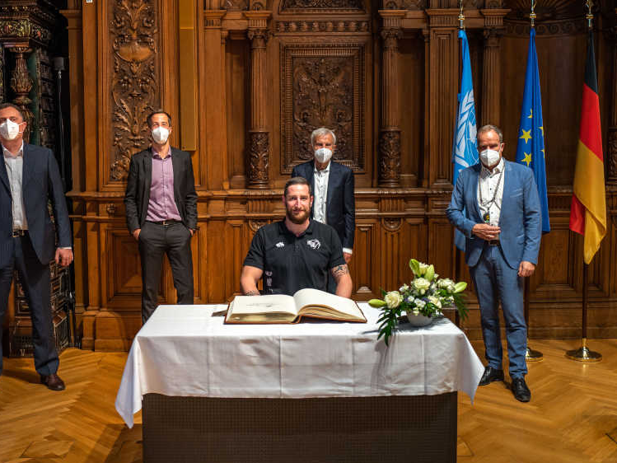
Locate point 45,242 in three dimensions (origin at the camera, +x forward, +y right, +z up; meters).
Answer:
(4.73, -1.71, -0.07)

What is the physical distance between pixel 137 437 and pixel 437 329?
70.4 inches

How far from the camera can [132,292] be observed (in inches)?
229

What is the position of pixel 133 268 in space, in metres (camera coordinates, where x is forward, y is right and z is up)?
(5.81, -1.40, -0.29)

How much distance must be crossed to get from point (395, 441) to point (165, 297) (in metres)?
3.10

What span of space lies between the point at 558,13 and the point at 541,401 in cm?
345

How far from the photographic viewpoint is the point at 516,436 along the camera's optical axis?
3927 mm

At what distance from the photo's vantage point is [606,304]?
601 centimetres

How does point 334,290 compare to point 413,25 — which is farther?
point 413,25

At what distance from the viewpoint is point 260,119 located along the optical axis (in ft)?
19.6

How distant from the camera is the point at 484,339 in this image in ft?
15.9

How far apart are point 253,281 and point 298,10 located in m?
3.09

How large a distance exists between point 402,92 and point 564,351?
7.98 ft

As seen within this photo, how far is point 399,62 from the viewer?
6.04 metres

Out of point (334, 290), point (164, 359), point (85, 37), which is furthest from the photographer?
point (85, 37)

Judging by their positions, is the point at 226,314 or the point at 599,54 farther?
the point at 599,54

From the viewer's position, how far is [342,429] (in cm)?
314

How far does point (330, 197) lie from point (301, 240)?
3.93 feet

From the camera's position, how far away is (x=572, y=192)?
222 inches

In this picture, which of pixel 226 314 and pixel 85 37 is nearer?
pixel 226 314

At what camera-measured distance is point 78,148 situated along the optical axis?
19.6 ft

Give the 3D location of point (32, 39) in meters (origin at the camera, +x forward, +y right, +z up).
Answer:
(5.53, -2.11, 1.47)

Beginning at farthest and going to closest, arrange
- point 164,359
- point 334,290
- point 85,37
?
point 85,37 > point 334,290 > point 164,359
